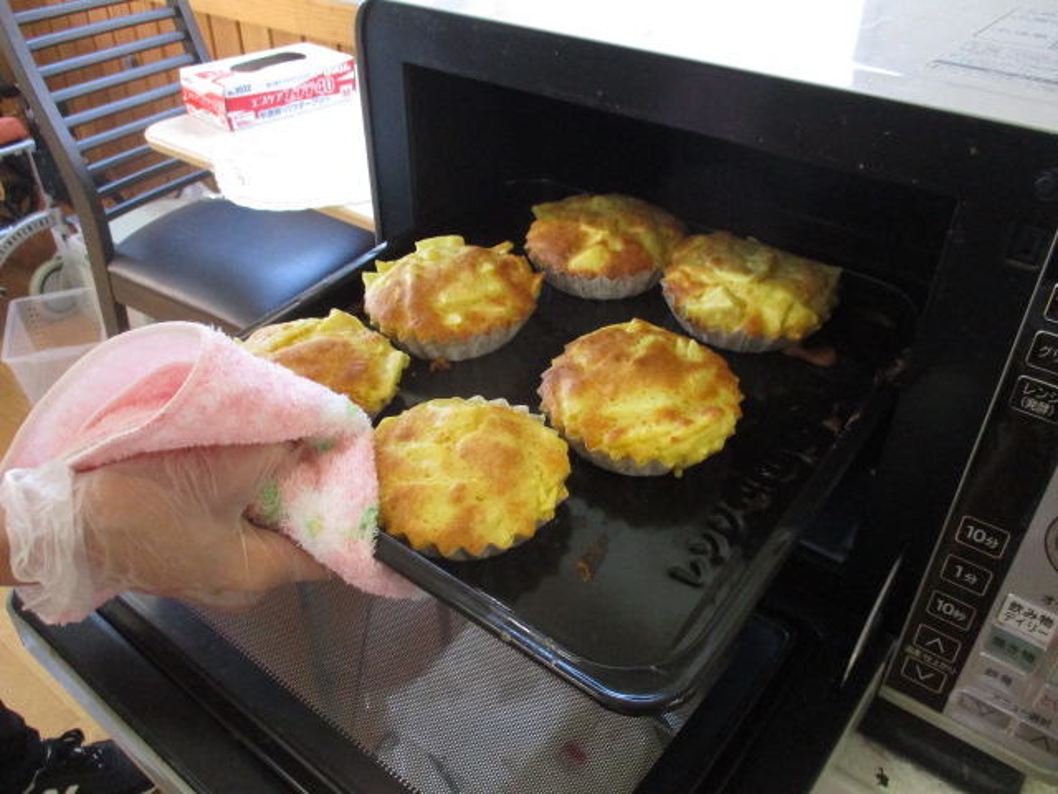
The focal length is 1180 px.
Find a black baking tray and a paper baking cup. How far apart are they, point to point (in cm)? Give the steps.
Black baking tray: at (650, 535), depth ~ 63.9 cm
Paper baking cup: at (488, 548), depth ~ 62.2 cm
Offset across the image ~ 8.7 cm
Depth offset = 63.9 - 62.2 = 1.7 cm
Straight-line distance = sqrt(offset across the image**2 + depth offset**2) = sqrt(8.7**2 + 1.7**2) = 8.9 cm
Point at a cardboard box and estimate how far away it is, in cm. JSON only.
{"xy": [268, 85], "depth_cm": 123.1}
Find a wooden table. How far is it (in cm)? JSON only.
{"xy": [266, 134], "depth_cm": 122.2}
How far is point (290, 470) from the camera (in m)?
0.62
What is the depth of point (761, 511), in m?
0.64
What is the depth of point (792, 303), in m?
0.71
